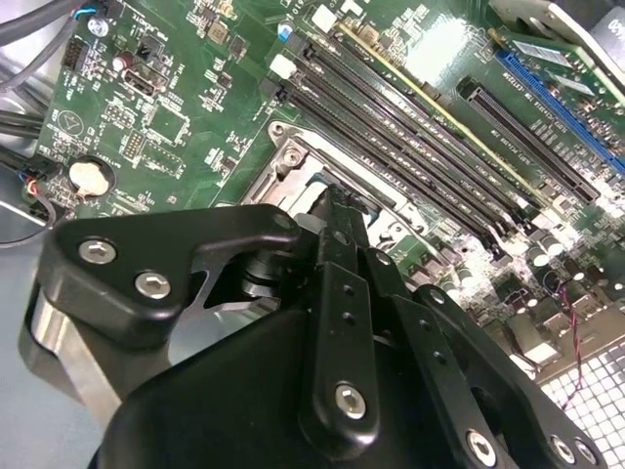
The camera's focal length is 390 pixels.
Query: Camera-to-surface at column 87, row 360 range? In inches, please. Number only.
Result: 2.6
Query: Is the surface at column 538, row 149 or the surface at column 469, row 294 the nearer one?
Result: surface at column 538, row 149
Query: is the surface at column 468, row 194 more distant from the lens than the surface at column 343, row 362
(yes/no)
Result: Yes
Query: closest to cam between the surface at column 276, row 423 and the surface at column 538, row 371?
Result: surface at column 276, row 423
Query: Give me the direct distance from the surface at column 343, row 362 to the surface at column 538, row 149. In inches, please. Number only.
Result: 6.3
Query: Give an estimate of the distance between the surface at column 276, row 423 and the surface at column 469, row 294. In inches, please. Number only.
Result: 8.2
